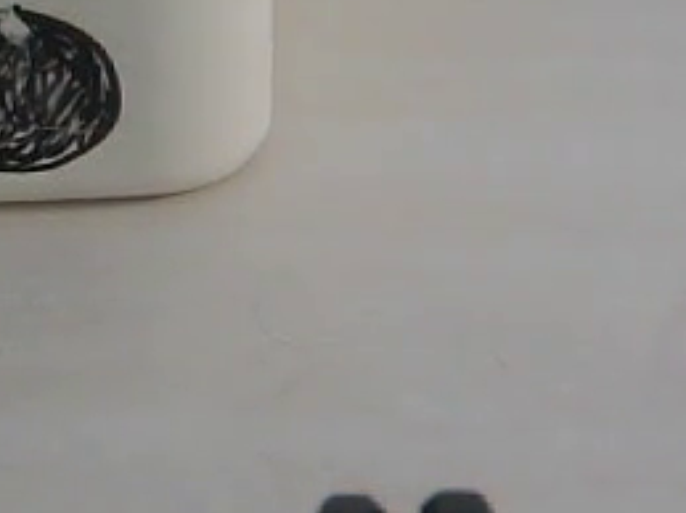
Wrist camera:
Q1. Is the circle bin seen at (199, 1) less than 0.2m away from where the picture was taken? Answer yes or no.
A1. No.

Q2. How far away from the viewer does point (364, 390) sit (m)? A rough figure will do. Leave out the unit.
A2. 0.40

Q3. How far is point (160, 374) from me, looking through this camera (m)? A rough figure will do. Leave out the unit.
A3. 0.41

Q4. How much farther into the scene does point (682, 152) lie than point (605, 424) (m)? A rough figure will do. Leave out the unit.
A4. 0.12

